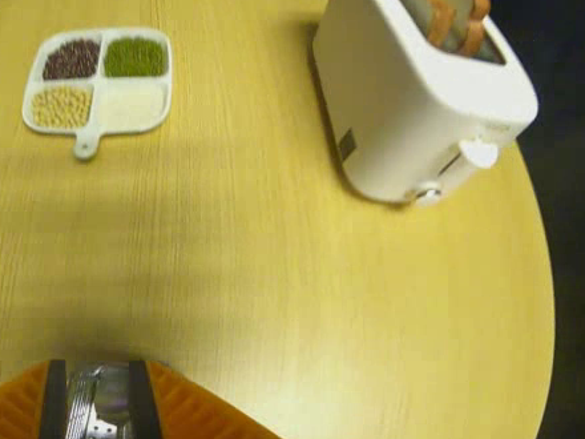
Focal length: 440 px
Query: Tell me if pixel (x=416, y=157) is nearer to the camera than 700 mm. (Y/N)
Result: Y
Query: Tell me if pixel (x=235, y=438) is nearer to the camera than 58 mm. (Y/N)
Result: N
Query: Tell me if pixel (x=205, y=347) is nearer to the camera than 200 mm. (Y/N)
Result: N
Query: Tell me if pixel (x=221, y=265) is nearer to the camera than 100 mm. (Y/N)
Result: N
